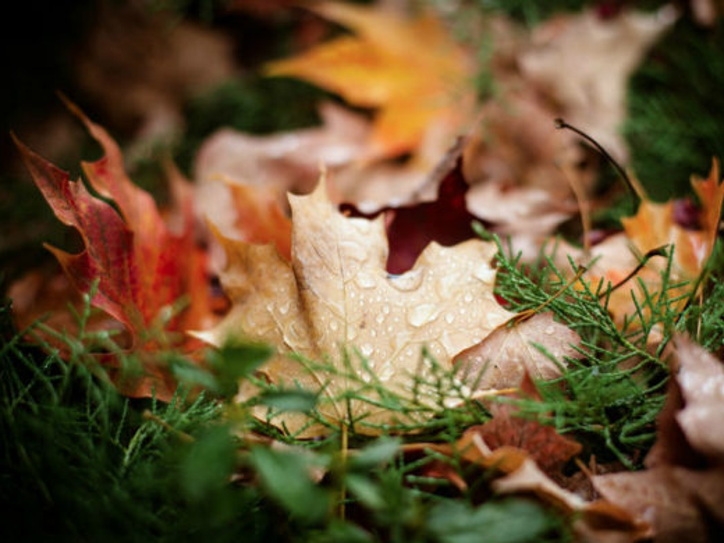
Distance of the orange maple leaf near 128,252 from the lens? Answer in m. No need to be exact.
0.20 m

